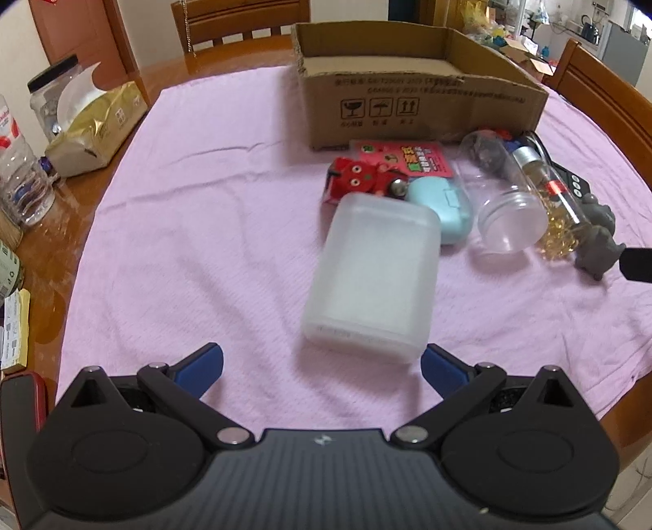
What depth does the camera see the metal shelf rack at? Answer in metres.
No metal shelf rack in view.
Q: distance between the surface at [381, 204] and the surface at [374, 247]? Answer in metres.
0.029
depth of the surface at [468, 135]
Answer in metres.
0.251
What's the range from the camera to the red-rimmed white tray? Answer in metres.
Not in this picture.
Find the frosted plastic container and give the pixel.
[373, 281]
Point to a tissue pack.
[98, 126]
